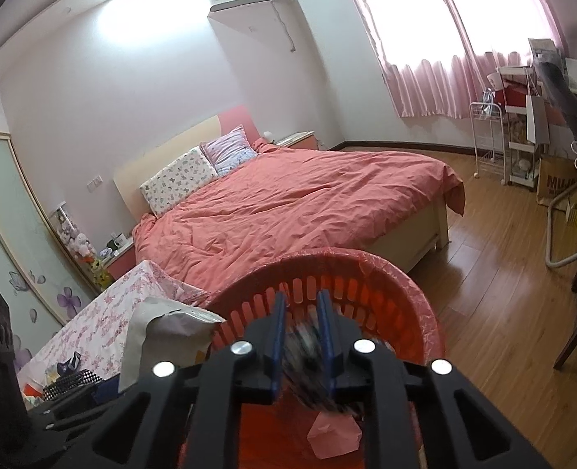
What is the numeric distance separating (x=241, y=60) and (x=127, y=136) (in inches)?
56.80

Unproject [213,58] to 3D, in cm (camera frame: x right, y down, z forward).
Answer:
(-81.8, -186.6, 213.4)

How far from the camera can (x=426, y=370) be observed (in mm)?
66

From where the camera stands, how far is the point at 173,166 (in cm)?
209.0

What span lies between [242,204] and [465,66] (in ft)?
6.405

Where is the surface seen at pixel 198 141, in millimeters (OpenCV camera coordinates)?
(-880, -898, 2240)

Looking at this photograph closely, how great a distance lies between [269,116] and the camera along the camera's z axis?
2.621m

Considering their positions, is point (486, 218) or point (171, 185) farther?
point (171, 185)

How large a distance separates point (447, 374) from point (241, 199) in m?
1.480

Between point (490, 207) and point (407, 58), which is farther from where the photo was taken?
point (407, 58)

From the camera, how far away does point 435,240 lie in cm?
109.6

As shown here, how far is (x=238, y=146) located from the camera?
90.93 inches

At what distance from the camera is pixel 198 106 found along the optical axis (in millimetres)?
2237

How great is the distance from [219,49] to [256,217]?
224.0 cm

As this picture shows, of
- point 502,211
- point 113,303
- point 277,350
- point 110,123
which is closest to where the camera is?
point 277,350

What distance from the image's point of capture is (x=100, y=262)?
1932 mm

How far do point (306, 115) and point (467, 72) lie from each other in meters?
1.942

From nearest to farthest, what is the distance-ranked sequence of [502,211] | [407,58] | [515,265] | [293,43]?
[515,265] < [502,211] < [407,58] < [293,43]

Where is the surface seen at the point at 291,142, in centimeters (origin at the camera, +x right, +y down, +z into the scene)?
(2.8, -90.7, 239.1)

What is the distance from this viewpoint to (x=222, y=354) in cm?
7.5

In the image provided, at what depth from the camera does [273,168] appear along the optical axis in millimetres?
1734

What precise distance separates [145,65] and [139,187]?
4.220 feet
